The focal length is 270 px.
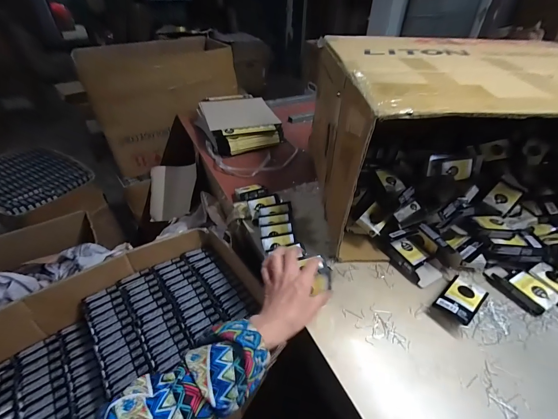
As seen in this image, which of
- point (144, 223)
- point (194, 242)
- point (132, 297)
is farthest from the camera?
point (144, 223)

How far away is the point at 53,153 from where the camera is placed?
4.626 feet

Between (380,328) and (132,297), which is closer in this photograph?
(380,328)

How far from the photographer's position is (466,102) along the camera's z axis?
38.4cm

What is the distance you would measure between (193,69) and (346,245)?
1064 millimetres

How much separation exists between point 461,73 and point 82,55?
1.174 metres

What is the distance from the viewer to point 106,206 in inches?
53.56

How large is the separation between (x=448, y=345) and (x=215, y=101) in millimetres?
1034

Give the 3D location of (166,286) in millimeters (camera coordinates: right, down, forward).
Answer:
(-259, 178, 625)

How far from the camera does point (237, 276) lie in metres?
0.646

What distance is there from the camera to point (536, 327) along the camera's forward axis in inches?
17.12

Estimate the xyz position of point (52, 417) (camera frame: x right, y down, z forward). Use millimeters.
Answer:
(-399, 367, 479)

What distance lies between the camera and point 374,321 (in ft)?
1.475

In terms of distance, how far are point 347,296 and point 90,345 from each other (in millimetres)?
541

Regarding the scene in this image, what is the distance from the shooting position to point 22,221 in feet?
3.619

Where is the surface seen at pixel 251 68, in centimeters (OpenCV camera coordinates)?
(-27.0, -136.0, 262.8)

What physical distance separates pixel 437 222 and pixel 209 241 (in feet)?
1.676

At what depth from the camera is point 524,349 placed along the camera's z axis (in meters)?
0.419

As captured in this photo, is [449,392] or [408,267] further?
[408,267]

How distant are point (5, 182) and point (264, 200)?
141.3 cm

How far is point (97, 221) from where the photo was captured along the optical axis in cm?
131.0

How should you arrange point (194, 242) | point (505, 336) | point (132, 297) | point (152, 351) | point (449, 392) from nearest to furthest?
point (449, 392) < point (505, 336) < point (152, 351) < point (132, 297) < point (194, 242)

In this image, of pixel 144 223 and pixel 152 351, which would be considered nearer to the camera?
pixel 152 351
